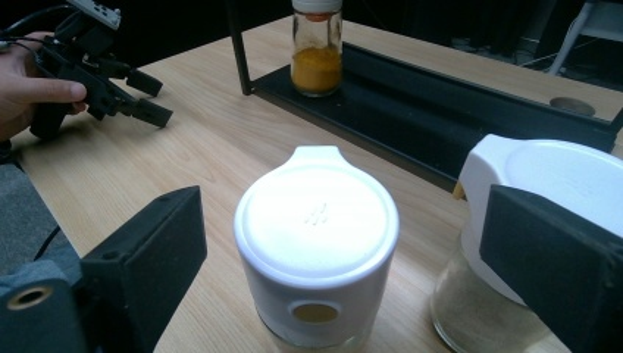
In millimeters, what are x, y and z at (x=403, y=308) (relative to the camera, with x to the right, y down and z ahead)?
(64, 91, 221)

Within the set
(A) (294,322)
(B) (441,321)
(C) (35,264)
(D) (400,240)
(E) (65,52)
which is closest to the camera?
(A) (294,322)

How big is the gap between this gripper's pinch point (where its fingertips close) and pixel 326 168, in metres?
0.022

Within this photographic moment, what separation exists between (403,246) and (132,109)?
308mm

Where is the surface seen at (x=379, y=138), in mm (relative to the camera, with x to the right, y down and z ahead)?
(73, -40, 341)

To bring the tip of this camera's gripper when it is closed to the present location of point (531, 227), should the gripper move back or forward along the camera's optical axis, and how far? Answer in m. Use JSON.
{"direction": "back", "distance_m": 0.036}

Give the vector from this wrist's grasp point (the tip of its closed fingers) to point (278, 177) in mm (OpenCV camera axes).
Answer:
(-22, -6, 17)

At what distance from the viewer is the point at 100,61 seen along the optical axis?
36.5 cm

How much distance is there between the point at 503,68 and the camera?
49.6 cm

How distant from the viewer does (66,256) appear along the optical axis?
0.308 meters

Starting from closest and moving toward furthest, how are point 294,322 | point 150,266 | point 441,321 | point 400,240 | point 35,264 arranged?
point 150,266 < point 294,322 < point 441,321 < point 400,240 < point 35,264

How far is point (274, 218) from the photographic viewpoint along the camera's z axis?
114 millimetres

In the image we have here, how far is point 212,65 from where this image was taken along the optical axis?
51.9 centimetres

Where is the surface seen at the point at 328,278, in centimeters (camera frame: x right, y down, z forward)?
(0.5, 3.1, 9.7)

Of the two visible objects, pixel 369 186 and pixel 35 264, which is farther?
pixel 35 264

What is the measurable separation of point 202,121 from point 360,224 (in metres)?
0.336

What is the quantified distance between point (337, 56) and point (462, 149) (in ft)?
0.578

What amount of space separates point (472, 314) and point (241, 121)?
1.049 ft

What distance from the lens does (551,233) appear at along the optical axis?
0.232 ft

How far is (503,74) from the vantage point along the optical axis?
48.0 cm

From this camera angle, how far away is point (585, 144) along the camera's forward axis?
0.327 meters

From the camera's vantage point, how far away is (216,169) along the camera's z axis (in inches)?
12.99

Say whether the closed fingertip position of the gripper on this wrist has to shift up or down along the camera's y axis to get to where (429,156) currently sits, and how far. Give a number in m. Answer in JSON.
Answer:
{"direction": "up", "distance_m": 0.026}

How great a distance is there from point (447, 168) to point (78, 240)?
0.334 m

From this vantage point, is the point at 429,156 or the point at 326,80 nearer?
the point at 429,156

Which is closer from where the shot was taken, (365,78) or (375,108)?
(375,108)

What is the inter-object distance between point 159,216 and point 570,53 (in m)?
2.492
